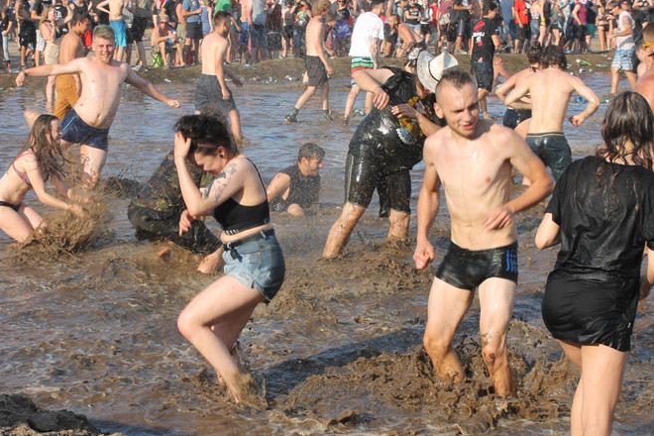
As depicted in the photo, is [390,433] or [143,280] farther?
[143,280]

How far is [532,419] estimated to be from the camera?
4.85 m

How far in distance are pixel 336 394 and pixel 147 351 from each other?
4.38 ft

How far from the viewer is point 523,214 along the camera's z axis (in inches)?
372

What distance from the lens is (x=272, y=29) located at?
78.6 feet

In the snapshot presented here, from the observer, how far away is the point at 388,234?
792 centimetres

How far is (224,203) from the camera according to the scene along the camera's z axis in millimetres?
4674

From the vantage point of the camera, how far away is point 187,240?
7.16m

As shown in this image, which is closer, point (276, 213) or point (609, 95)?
point (276, 213)

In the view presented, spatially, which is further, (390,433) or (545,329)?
(545,329)

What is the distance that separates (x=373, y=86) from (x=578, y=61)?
19421 mm

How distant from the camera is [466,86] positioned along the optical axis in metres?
4.50

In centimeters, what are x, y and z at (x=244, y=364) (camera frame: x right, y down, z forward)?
(-47, 83, 499)

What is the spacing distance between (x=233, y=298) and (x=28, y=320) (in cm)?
220

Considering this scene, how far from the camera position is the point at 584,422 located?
3927 mm

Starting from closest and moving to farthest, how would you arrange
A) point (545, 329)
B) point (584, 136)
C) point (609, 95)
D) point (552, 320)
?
1. point (552, 320)
2. point (545, 329)
3. point (584, 136)
4. point (609, 95)

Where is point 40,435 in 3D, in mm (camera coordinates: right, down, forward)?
(-1260, 955, 3813)

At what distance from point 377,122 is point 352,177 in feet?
1.57

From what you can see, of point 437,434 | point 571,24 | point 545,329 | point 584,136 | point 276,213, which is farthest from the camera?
point 571,24

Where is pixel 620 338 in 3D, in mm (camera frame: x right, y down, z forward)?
(1219, 501, 3727)

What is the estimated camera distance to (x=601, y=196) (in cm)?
369

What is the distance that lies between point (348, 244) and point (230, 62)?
14.6 meters

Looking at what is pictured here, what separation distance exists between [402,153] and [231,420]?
3.05 metres
